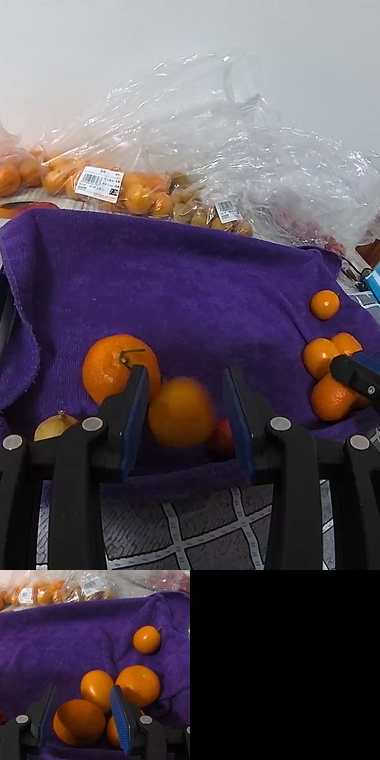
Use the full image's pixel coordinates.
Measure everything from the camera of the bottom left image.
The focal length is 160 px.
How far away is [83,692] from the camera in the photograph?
145 mm

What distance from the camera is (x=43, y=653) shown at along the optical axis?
21.5 centimetres

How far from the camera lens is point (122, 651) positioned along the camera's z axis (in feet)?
0.625

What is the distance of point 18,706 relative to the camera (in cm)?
16.5

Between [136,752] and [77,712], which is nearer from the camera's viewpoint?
[136,752]

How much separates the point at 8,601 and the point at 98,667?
347 millimetres

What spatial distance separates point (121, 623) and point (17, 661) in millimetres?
160

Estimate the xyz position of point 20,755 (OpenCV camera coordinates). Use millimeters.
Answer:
(-30, 39, 54)

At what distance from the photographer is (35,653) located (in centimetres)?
21.8

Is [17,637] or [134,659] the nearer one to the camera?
[134,659]

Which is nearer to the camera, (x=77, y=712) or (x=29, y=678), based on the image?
(x=77, y=712)

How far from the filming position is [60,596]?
0.304 metres

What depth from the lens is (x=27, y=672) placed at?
19.6 cm

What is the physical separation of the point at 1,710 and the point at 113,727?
0.133 meters

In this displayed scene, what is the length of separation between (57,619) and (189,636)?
0.205 meters

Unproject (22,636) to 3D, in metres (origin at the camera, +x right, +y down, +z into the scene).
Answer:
(-0.124, -0.046, 0.252)

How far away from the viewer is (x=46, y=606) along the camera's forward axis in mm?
242
